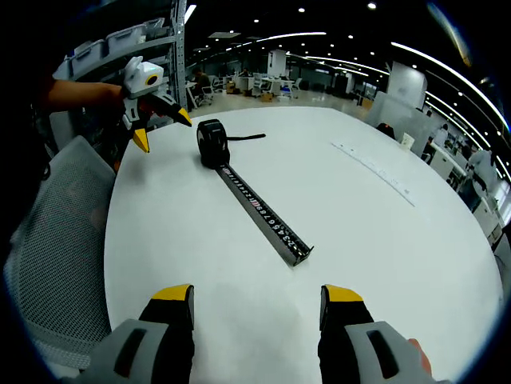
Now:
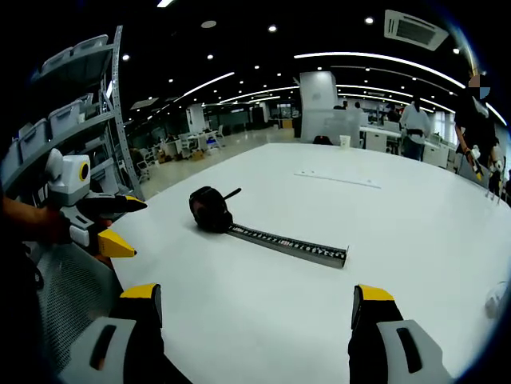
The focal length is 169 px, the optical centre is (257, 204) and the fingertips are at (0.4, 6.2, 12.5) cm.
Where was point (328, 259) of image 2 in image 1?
[285, 247]
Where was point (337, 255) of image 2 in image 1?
[295, 248]
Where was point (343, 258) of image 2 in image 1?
[300, 256]
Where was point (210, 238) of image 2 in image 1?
[200, 168]
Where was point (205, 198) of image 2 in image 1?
[206, 129]
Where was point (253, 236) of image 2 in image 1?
[234, 182]
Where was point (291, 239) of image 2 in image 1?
[263, 202]
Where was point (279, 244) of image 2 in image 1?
[248, 201]
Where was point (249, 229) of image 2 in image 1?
[236, 174]
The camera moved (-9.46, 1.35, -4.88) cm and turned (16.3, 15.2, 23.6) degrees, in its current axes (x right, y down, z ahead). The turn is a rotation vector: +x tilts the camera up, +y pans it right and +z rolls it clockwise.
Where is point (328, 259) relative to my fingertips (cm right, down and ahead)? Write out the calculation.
Same point in image 1: (285, 247)
Lens distortion: too large to triangulate
Depth by eye ≈ 22.3 cm
Right of the camera ≈ 10.3 cm
Down from the camera ≈ 8.0 cm
Offset = (right, down, depth) - fingertips = (10.3, 8.0, 22.3) - (0.4, 6.2, 12.5) = (9.9, 1.8, 9.8) cm
Between the fingers? no
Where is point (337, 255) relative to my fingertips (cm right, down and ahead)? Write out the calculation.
Same point in image 1: (295, 248)
Lens distortion: too large to triangulate
Depth by eye ≈ 22.0 cm
Right of the camera ≈ 11.6 cm
Down from the camera ≈ 7.4 cm
Offset = (right, down, depth) - fingertips = (11.6, 7.4, 22.0) - (0.4, 6.2, 12.5) = (11.2, 1.2, 9.5) cm
Between the fingers? no
